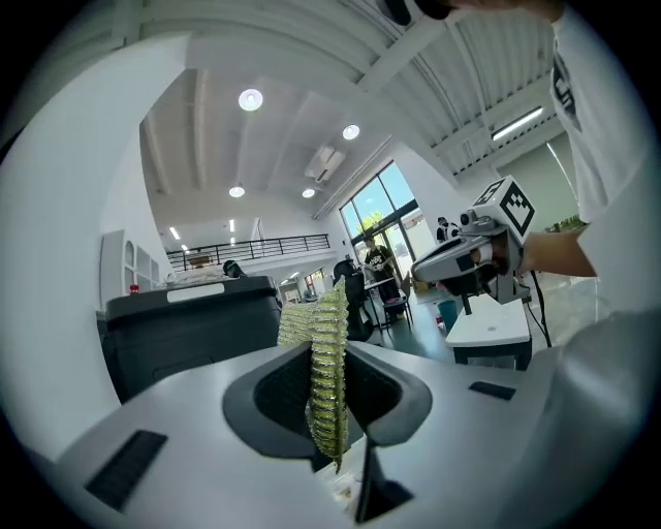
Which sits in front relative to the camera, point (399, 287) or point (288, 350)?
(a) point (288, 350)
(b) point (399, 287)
a
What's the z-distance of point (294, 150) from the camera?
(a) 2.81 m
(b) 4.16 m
b
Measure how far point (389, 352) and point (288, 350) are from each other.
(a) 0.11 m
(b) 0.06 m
b
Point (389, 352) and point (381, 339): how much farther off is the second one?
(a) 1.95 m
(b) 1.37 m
a
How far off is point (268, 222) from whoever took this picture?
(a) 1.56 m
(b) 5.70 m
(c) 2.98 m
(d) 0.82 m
b
